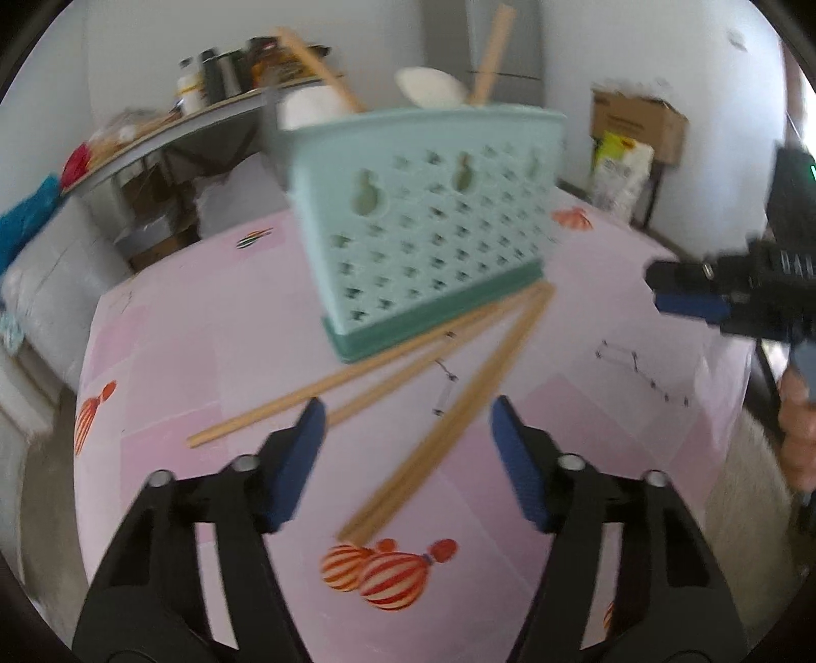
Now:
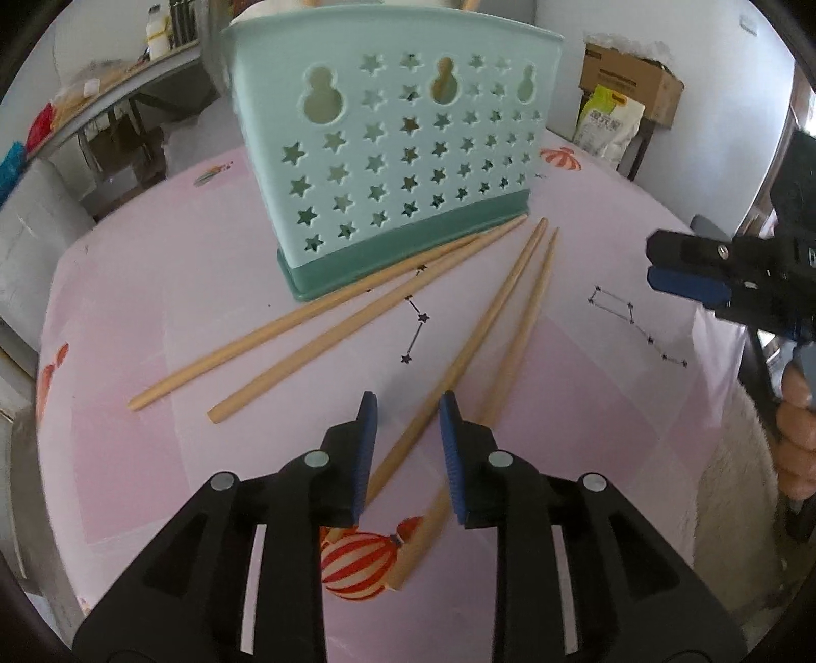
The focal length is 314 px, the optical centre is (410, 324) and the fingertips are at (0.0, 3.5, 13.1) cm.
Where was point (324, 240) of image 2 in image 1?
[366, 312]
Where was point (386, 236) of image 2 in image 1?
[419, 308]
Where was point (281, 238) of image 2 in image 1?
[331, 310]
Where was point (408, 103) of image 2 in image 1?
[434, 194]
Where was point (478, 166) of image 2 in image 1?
[495, 242]
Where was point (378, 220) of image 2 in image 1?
[412, 294]
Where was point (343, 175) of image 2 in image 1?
[383, 257]
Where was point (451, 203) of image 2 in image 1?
[473, 276]
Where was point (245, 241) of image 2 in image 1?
[289, 306]
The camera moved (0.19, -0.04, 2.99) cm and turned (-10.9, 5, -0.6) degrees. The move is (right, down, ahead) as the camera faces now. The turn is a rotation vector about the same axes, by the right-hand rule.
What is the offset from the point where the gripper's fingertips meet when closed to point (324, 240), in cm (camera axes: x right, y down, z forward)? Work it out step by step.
Match in image 1: (366, 312)
Lens distortion: too large to triangulate
Depth ≈ 15.0 cm
Right of the camera ≈ -4.3 cm
Down from the camera ≈ -4.2 cm
From the fingertips = (right, down, depth) - fingertips = (-4.3, -4.2, 15.0) - (0.0, 3.5, 13.1) = (-4.3, -7.7, 1.9) cm
Would the fingertips close on that exact spot? no
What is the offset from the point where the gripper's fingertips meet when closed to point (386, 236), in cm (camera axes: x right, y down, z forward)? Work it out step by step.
Match in image 1: (419, 308)
Lens distortion: too large to triangulate
Depth ≈ 17.0 cm
Right of the camera = (x - centre x) * depth / focal length = (386 - 410) * 17.0 / 314 = -1.3 cm
Down from the camera = (y - centre y) * depth / focal length = (236 - 324) * 17.0 / 314 = -4.8 cm
From the fingertips = (right, down, depth) - fingertips = (-1.3, -4.8, 17.0) - (0.0, 3.5, 13.1) = (-1.3, -8.3, 3.9) cm
Would the fingertips close on that exact spot? no
